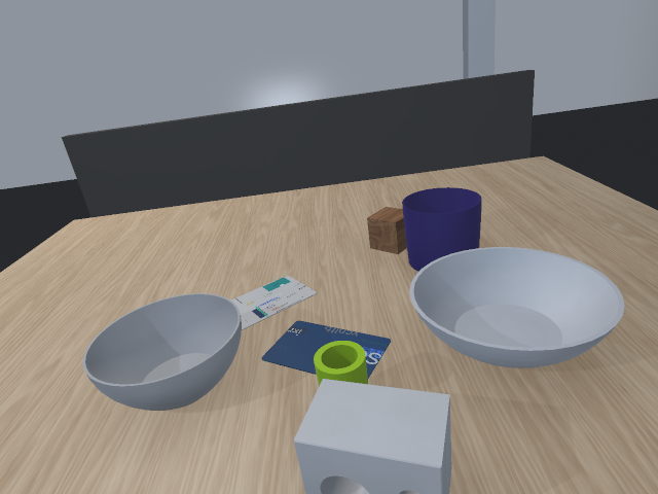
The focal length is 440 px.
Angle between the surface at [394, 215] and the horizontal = 1 deg
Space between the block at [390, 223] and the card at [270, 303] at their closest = 97 mm
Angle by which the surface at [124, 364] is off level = 54 deg
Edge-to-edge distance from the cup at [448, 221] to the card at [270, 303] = 99 mm
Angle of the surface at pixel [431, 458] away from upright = 90 deg
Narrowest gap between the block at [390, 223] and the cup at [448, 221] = 11 mm
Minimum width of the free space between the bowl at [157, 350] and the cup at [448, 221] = 180 mm
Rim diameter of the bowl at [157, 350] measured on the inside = 100 mm
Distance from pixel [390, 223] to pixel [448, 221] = 81 mm
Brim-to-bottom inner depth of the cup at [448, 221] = 56 mm
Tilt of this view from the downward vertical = 66 deg
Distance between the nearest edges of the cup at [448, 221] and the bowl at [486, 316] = 29 mm
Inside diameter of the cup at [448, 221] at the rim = 71 mm
